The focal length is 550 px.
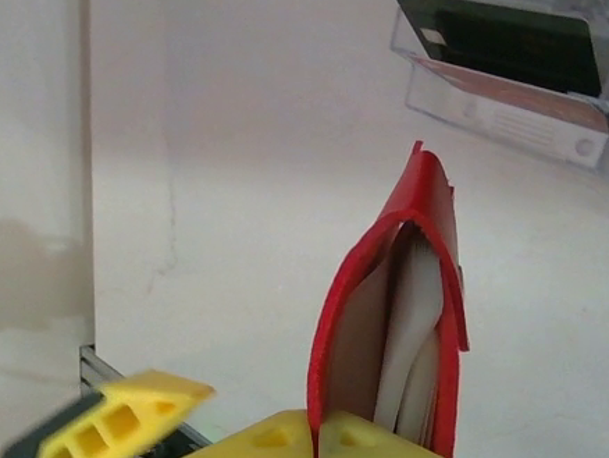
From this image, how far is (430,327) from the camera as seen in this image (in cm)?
10.5

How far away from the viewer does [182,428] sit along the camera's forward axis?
0.531 m

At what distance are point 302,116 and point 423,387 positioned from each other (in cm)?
29.3

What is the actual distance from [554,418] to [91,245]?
2.040 feet

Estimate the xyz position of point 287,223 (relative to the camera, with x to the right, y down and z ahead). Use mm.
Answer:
(-13, -4, 396)

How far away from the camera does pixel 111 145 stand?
61.5 centimetres

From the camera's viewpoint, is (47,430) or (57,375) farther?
(57,375)

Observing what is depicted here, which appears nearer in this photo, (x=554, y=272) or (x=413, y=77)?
(x=554, y=272)

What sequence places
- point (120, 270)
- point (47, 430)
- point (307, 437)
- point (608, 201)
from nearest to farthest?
1. point (307, 437)
2. point (47, 430)
3. point (608, 201)
4. point (120, 270)

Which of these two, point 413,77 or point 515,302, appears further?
point 413,77

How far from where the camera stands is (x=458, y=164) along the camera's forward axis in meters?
0.289

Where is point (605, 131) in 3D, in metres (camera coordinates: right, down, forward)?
(0.128, -0.041, 0.230)

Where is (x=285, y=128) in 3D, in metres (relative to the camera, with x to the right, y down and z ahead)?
(-0.013, -0.071, 0.391)

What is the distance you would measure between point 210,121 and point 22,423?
1.620 ft

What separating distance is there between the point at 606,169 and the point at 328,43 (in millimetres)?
191

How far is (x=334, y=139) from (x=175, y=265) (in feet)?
0.775

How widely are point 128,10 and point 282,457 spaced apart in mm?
581

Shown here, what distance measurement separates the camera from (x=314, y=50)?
0.365m

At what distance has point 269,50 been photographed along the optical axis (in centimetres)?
40.0

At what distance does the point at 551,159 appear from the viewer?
251 mm

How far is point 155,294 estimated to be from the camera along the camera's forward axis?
557 millimetres

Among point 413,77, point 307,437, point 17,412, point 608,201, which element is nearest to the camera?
point 307,437

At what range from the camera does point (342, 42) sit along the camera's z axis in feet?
1.133
